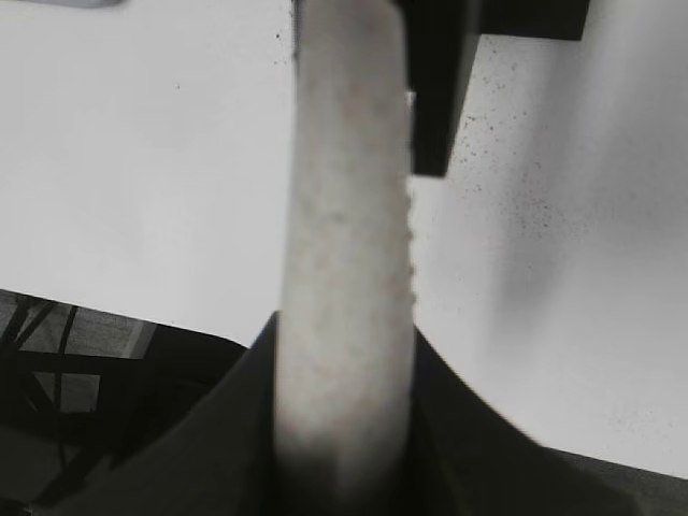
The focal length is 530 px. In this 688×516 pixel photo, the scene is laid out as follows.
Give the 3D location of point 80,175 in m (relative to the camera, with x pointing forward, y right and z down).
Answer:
(0.246, -0.123, -0.029)

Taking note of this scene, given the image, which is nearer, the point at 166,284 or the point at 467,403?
the point at 467,403

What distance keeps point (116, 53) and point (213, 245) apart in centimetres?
9.0

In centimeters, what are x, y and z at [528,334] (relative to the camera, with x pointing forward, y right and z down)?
(23.0, 7.9, 4.2)

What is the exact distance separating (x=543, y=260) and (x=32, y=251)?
0.834 ft

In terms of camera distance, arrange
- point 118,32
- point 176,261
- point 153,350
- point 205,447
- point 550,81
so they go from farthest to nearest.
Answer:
point 153,350 > point 176,261 > point 118,32 > point 550,81 > point 205,447

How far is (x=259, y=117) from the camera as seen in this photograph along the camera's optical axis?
207 millimetres

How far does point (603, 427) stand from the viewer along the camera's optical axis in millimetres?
247

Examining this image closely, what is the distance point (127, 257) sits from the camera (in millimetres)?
266

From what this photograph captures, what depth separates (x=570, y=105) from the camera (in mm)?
177

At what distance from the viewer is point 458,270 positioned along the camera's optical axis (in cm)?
22.2

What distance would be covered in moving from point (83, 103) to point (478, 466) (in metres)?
0.221

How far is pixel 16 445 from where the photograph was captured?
0.458m

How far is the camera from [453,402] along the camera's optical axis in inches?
3.16

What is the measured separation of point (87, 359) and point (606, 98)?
1.615 feet

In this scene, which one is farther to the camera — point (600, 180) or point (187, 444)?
point (600, 180)

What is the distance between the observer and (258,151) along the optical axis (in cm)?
21.5
